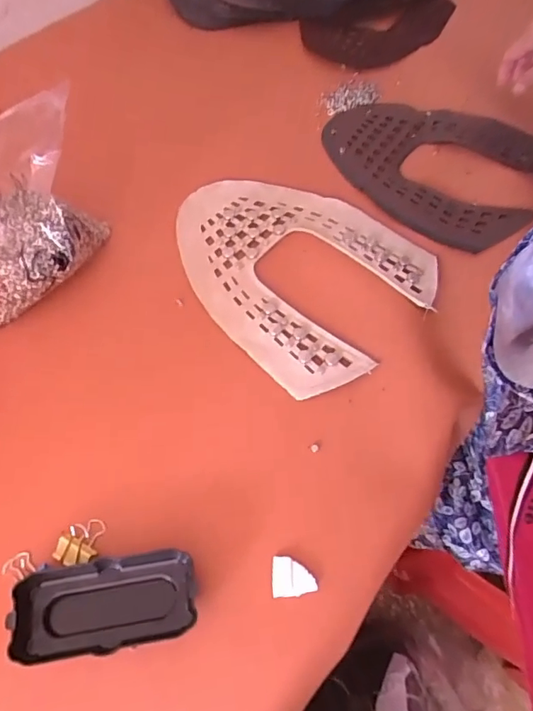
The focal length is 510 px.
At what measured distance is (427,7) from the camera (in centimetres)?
67.7

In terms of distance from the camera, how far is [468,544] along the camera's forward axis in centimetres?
50.3

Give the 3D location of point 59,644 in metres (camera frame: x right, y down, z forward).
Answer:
(-0.128, 0.178, 0.313)

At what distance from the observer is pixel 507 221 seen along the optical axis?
49.0 centimetres

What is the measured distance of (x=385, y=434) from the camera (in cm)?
39.4

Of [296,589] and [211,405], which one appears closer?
[296,589]

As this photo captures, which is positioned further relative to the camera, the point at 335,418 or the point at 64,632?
the point at 335,418

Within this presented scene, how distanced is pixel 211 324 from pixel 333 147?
0.830 ft

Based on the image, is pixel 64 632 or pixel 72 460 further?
pixel 72 460

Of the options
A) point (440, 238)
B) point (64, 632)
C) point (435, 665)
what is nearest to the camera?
point (64, 632)

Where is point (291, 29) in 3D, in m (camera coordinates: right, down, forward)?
(0.033, -0.428, 0.664)

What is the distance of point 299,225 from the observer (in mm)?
496

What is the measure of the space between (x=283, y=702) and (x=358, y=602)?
0.247ft

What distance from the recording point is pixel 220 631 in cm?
31.8

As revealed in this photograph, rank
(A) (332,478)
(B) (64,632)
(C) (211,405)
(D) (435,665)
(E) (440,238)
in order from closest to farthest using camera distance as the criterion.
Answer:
(B) (64,632) < (A) (332,478) < (C) (211,405) < (E) (440,238) < (D) (435,665)

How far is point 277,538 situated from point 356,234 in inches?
11.55

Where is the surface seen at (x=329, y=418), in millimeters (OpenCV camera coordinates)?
(51, 51, 405)

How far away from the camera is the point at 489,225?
19.41 inches

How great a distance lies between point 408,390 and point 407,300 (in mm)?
88

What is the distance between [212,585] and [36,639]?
0.364ft

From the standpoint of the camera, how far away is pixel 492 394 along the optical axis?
15.73 inches

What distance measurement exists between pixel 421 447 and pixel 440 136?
14.16 inches

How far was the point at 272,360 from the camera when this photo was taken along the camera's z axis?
431 mm
